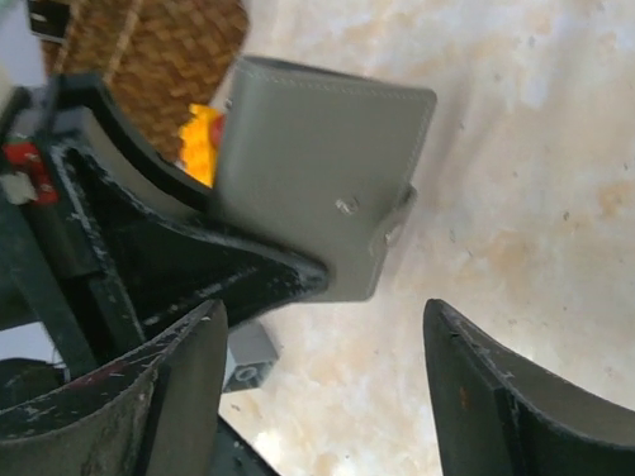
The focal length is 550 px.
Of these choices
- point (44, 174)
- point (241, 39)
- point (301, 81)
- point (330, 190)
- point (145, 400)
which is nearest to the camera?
point (145, 400)

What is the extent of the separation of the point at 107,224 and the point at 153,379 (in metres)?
0.101

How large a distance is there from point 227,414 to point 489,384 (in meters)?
0.342

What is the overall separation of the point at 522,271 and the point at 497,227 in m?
0.022

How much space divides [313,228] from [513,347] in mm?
96

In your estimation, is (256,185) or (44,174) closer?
(44,174)

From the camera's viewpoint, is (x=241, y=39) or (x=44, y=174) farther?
(x=241, y=39)

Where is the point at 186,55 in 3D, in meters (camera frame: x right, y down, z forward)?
(-0.090, -0.127, 0.383)

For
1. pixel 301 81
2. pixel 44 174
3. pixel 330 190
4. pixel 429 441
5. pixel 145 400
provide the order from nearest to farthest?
pixel 145 400 → pixel 44 174 → pixel 301 81 → pixel 330 190 → pixel 429 441

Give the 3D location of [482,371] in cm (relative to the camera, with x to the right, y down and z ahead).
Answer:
(2.8, 2.3, 9.3)

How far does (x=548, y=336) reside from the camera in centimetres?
21.2

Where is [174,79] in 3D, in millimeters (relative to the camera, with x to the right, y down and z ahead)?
(-102, -114, 396)

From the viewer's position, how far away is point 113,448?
0.071 meters

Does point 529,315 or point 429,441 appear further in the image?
point 429,441

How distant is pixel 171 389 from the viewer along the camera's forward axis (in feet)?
0.312

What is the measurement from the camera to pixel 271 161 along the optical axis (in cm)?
20.4

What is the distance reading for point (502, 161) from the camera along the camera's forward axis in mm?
230

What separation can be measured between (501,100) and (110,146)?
0.157 m

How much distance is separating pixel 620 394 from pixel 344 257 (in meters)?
0.117

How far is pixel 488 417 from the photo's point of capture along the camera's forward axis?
8.5 centimetres

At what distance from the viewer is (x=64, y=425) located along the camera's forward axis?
0.224ft

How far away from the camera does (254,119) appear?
194 mm

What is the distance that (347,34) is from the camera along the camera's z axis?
30.8 centimetres
